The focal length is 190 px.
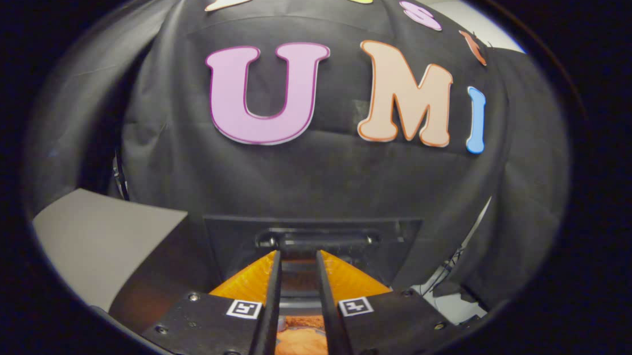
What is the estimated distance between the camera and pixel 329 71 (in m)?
0.37

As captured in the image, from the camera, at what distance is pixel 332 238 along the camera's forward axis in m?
0.25

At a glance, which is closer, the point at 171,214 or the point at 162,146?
the point at 171,214

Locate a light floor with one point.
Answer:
(454, 307)

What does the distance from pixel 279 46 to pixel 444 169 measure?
0.62 metres

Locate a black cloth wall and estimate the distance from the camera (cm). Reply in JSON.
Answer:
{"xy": [297, 176], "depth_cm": 46.7}

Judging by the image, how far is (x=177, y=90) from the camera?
1.186 feet

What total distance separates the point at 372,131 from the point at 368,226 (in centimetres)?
27.0

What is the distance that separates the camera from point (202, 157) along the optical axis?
44.0 centimetres

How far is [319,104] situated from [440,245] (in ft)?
2.68

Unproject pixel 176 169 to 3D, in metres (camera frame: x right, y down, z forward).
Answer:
(-0.407, -0.027, 0.438)

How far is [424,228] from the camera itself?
0.58 meters

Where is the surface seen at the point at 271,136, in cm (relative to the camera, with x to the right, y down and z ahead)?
(-10.6, -11.2, 42.8)

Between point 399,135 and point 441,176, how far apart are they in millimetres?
235

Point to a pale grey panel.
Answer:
[98,244]

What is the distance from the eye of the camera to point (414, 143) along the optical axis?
0.45 m

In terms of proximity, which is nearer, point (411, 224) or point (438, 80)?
point (411, 224)

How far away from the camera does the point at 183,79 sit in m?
0.35

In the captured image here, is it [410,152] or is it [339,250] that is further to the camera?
[410,152]

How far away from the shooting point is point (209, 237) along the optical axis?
0.23 metres
